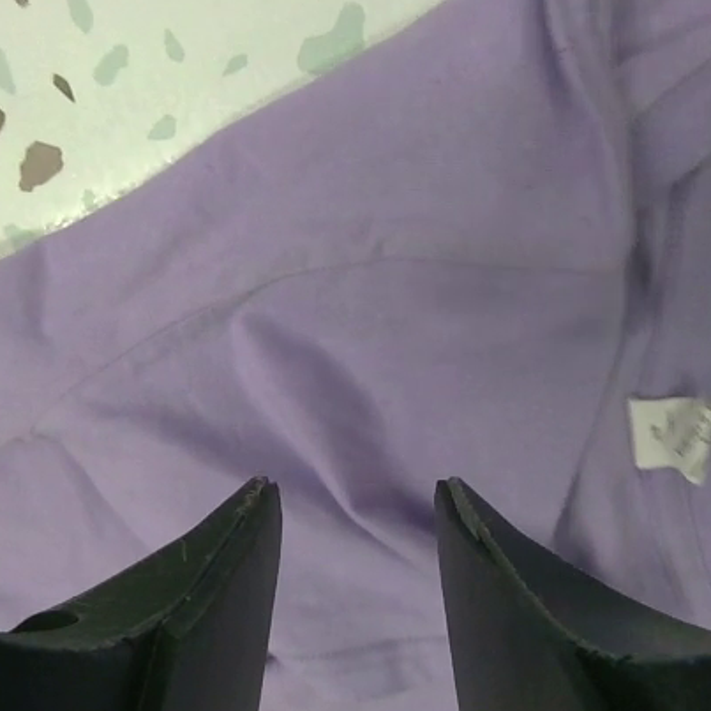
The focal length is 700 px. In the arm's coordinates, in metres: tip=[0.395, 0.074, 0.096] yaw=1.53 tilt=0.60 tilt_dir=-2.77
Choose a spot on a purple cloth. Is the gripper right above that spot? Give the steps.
Purple cloth: at (415, 276)
Going straight down, the gripper lands at: (423, 388)
Error right in the image ~ -0.002 m
Error up in the image ~ 0.036 m
Image right, in the arm's axes = (cos(yaw), sin(yaw)) = (cos(1.53), sin(1.53)) = (0.041, 0.999)
Image up, in the arm's axes = (-sin(yaw), cos(yaw)) = (-0.999, 0.041)
Move = error right * image right + error up * image up = -0.002 * (0.041, 0.999) + 0.036 * (-0.999, 0.041) = (-0.036, -0.001) m
New position = tip + move = (0.395, 0.074) + (-0.036, -0.001) = (0.359, 0.073) m
Distance to move = sqrt((-0.036)**2 + (-0.001)**2) = 0.036 m
Lined up (within 0.02 m)? 0.036 >= 0.02, so no
